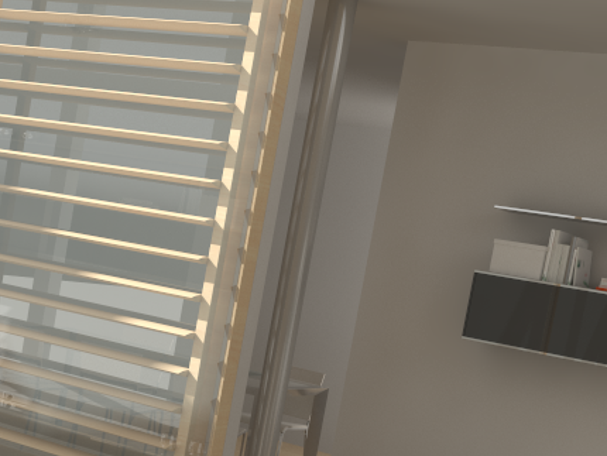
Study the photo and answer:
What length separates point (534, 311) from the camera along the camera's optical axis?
5541 mm

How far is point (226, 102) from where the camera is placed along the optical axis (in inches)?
187

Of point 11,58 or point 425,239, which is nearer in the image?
point 11,58

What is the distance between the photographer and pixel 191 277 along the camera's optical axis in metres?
4.72

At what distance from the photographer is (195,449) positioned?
16.2 feet

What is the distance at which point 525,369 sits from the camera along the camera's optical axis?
584 cm

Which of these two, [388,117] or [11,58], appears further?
[388,117]

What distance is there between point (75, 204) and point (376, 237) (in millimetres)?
2463

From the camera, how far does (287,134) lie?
5.22 metres

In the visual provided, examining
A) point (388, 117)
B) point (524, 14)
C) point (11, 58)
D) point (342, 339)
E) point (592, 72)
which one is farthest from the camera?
point (342, 339)

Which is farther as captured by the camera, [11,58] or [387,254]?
[387,254]

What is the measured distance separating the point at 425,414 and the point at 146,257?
211 centimetres

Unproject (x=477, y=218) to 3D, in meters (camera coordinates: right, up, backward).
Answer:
(0.81, 0.04, -6.01)

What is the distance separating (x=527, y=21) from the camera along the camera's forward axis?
5410 millimetres

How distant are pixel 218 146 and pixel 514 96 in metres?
1.81

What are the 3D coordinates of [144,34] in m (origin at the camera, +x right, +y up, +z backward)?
(-0.53, 0.65, -4.23)

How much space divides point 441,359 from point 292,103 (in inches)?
61.1

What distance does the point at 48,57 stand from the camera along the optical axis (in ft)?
12.5

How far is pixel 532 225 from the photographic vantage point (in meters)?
5.89

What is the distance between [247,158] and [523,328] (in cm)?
149

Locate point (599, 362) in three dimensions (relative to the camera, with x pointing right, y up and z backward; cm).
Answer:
(124, -57, -540)

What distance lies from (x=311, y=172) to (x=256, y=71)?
647 mm

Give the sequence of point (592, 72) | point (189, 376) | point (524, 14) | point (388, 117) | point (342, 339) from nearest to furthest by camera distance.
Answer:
point (189, 376), point (524, 14), point (592, 72), point (388, 117), point (342, 339)
